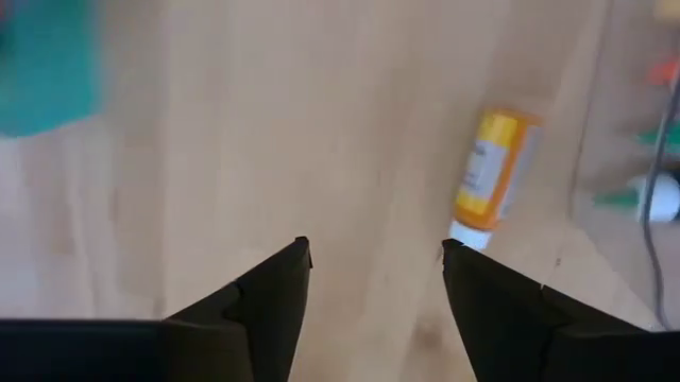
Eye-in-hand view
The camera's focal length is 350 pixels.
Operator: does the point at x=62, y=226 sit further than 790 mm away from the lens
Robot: No
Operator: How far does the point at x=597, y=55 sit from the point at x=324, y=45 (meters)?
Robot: 0.185 m
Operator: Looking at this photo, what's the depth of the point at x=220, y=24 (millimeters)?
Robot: 256 mm
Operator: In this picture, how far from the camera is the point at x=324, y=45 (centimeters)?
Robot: 24.9 cm
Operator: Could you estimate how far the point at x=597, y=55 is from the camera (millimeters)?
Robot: 226 mm
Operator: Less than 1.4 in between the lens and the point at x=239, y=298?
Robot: No
